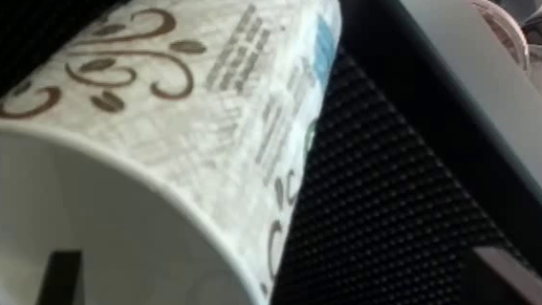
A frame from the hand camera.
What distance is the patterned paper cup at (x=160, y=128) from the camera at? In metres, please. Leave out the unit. 0.13
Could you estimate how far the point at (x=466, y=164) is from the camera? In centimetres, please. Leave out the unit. 25
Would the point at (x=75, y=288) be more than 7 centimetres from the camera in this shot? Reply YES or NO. YES.
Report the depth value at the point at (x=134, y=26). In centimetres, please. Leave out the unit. 16
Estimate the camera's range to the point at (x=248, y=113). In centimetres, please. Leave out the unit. 15
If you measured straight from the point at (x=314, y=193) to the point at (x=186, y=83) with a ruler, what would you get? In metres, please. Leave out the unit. 0.14
